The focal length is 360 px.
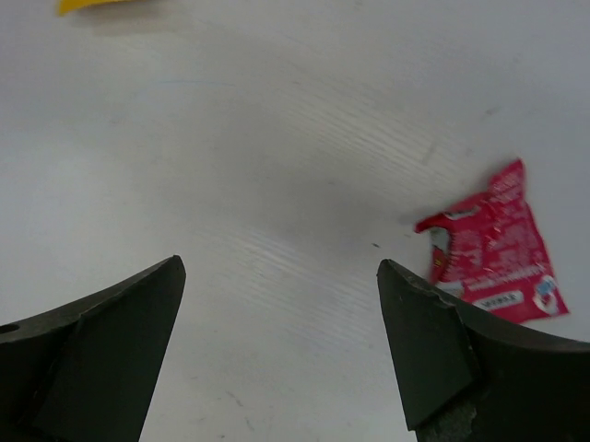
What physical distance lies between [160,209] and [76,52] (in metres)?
0.12

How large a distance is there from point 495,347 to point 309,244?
0.19 meters

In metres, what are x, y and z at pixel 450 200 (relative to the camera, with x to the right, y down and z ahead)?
(0.100, -0.017, 0.233)

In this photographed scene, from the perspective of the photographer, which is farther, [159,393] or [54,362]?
[159,393]

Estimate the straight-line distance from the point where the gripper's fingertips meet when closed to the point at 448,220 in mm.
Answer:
118

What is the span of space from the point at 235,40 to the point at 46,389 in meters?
0.23

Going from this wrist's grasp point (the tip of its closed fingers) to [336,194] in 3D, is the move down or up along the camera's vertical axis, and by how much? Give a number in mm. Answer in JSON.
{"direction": "up", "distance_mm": 38}

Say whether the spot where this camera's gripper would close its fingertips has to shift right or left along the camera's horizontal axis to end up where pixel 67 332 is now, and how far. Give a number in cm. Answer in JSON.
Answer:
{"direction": "left", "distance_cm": 4.1}

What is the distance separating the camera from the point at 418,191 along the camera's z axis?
0.768 feet

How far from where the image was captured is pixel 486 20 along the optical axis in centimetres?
21.3

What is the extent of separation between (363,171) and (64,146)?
0.22 meters

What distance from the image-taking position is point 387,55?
22.3 centimetres

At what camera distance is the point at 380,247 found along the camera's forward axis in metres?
0.24

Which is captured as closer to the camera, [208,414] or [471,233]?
[471,233]

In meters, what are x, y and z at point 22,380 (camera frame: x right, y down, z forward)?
(-0.047, 0.027, 0.062)

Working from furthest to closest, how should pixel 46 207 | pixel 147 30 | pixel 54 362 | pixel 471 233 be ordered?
pixel 46 207 > pixel 147 30 > pixel 471 233 > pixel 54 362

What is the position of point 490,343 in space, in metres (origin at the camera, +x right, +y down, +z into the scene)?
(0.036, 0.021, 0.065)

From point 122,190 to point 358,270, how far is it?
17.9 centimetres

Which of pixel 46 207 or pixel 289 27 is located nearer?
pixel 289 27

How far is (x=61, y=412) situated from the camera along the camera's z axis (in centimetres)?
7.3

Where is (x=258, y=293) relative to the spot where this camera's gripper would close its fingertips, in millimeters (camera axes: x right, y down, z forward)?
(-20, 32, 112)

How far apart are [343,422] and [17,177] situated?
30.9 cm

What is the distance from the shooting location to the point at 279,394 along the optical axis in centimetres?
27.3

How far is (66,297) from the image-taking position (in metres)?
0.28

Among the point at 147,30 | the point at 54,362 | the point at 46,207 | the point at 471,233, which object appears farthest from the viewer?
the point at 46,207

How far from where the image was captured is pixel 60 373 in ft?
0.23

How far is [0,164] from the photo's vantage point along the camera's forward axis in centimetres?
27.1
